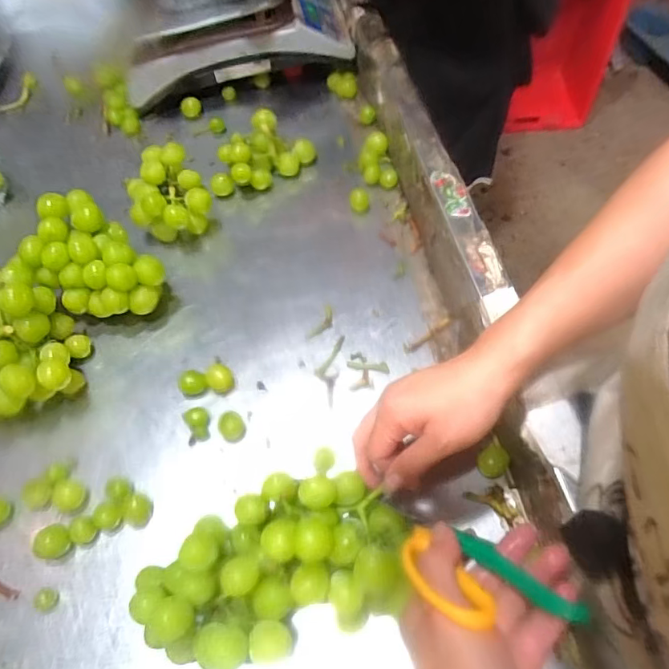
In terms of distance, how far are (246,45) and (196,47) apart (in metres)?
0.065

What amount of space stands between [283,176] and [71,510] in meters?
0.425

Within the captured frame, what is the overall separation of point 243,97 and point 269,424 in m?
0.508

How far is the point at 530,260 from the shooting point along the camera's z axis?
58.85 inches

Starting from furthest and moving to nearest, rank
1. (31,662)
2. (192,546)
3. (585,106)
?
(585,106), (31,662), (192,546)

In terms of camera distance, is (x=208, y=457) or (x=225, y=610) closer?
(x=225, y=610)

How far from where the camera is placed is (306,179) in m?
0.621

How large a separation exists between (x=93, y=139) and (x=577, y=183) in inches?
62.37

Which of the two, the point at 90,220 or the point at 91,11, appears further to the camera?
the point at 91,11

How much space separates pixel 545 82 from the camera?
1.704 metres

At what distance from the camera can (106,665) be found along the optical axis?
0.368m

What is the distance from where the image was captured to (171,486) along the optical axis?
452 mm

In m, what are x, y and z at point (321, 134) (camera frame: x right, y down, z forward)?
(-0.018, -0.274, 0.676)

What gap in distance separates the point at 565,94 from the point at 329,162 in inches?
58.84

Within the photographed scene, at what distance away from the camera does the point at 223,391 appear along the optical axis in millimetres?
482

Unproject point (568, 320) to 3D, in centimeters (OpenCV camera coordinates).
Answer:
(15.3, -0.9, 32.5)

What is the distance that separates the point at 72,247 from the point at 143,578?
308 millimetres

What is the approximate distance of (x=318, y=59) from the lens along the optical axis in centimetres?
71.5

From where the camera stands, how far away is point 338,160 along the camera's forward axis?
64.5 cm

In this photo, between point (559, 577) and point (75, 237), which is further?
point (75, 237)

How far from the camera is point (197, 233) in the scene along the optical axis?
1.922 feet

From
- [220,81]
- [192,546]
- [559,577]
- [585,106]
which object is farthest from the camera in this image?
[585,106]

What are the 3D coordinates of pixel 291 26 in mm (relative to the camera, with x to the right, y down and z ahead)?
(-57, -406, 652)
